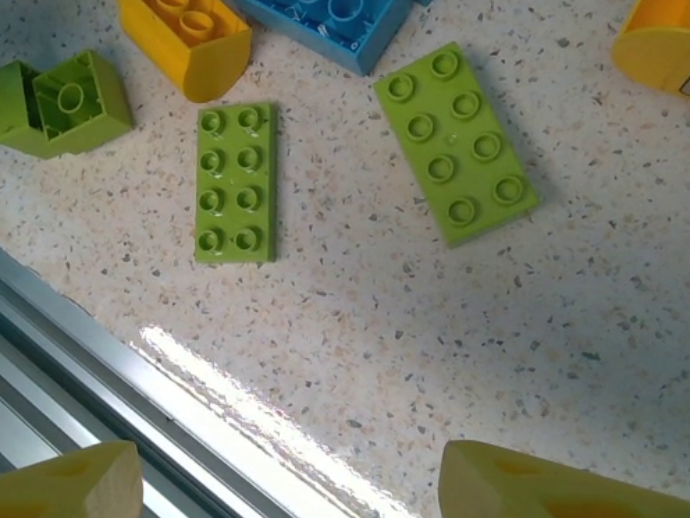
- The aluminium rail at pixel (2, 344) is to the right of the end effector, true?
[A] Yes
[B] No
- [B] No
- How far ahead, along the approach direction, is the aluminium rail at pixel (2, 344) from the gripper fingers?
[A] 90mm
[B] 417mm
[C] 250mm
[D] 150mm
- [D] 150mm
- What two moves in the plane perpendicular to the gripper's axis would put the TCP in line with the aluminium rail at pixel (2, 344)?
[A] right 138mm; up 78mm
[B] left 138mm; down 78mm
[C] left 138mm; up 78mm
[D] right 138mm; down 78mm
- [B] left 138mm; down 78mm
